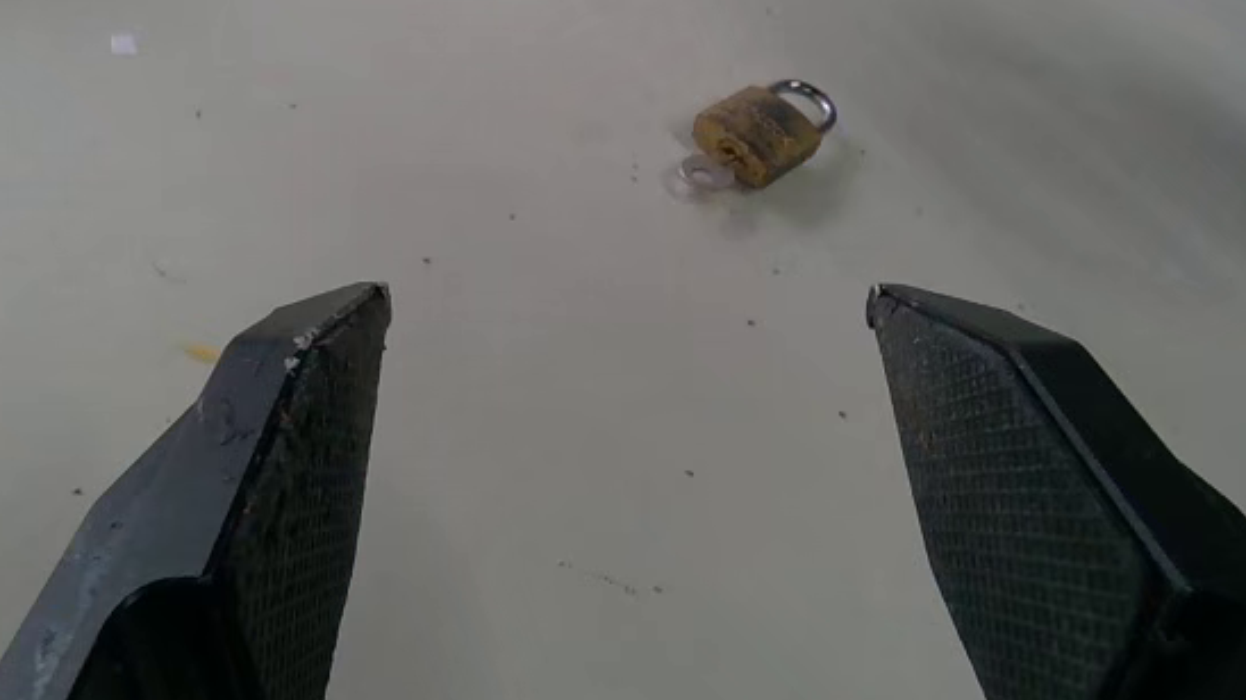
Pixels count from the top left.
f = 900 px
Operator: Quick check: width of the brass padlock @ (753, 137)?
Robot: 0.024 m
